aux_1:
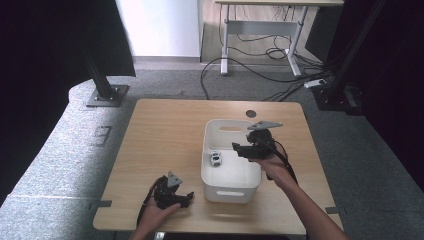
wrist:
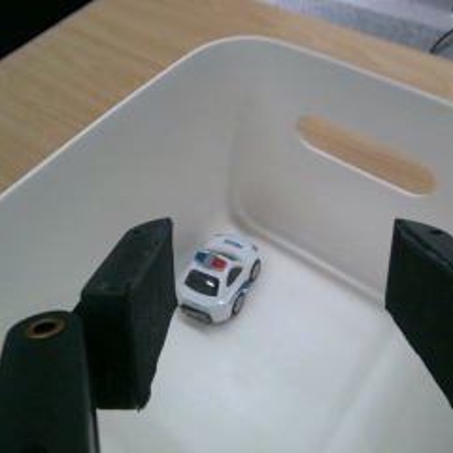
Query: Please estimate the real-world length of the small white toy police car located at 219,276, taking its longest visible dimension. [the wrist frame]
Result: 2.5 in
